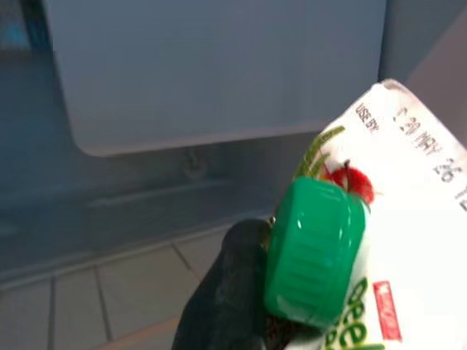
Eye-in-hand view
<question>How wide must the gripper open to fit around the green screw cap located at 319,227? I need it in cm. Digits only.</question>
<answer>1.7</answer>
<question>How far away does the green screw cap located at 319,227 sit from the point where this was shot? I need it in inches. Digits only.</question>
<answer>2.5</answer>
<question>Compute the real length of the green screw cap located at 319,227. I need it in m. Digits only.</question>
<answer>0.027</answer>
